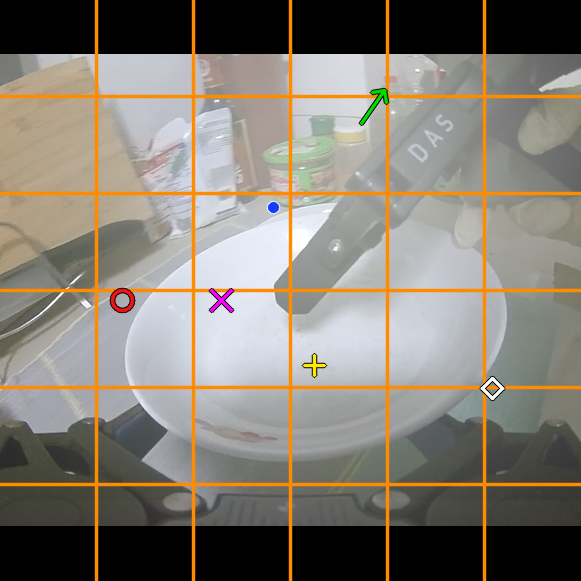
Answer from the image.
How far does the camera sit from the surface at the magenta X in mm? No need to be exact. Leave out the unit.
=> 202
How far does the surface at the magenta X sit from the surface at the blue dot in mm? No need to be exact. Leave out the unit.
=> 329
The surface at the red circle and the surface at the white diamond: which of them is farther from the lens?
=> surface at the red circle
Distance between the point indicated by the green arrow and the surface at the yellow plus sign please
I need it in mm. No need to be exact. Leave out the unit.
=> 446
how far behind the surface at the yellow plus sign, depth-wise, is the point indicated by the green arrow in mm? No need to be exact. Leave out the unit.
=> 279
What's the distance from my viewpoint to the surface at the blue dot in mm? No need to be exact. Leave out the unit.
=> 506
